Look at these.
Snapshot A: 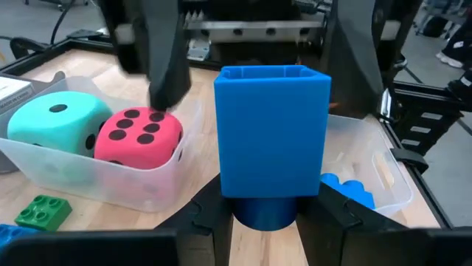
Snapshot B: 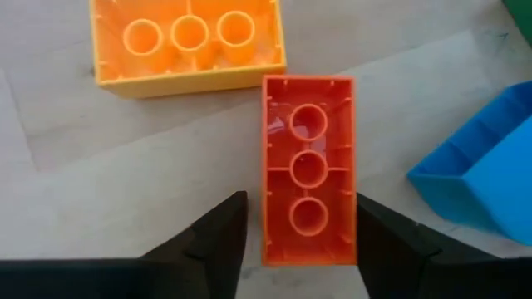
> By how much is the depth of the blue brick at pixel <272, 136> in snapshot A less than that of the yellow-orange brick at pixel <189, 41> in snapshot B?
2.0cm
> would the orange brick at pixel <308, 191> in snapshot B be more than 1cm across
yes
